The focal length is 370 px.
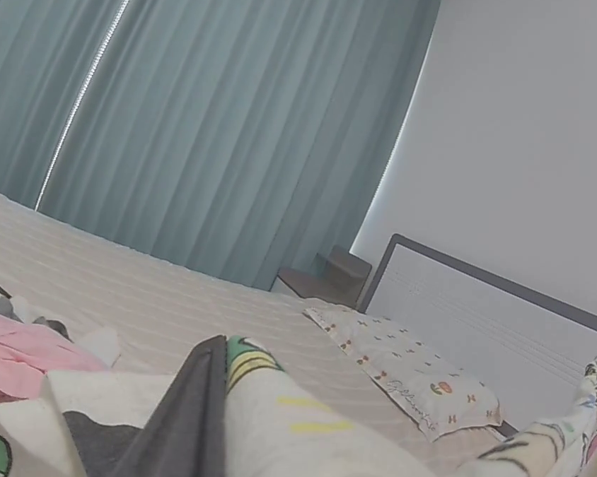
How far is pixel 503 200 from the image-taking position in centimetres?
142.7

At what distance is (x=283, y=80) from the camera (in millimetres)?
1685

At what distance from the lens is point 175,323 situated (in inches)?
38.29

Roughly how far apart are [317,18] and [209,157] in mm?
918

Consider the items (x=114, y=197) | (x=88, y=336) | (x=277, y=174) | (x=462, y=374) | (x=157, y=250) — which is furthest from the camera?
(x=277, y=174)

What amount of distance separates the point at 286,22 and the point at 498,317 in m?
1.587

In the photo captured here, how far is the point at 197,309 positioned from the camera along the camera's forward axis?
1136mm

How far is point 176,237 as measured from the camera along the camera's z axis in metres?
1.681

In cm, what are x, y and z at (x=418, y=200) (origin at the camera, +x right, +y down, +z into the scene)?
(60.5, -17.6, 184.4)

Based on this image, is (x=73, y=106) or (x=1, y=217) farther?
(x=73, y=106)

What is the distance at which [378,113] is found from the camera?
200.0cm

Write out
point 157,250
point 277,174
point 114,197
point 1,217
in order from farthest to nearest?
point 277,174 → point 157,250 → point 114,197 → point 1,217

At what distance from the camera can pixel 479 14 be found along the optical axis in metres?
1.705

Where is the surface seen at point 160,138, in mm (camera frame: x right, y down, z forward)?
(-611, -435, 1515)

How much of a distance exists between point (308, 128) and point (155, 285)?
3.665 ft

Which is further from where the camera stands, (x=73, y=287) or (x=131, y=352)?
(x=73, y=287)

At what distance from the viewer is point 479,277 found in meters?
1.428

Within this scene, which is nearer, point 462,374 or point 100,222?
point 462,374

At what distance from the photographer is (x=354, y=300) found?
1.950 metres

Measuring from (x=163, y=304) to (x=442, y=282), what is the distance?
3.703 feet

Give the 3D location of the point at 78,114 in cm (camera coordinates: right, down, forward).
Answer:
(-93.9, -50.5, 132.1)

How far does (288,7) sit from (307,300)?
1435 mm

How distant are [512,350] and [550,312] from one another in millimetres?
179
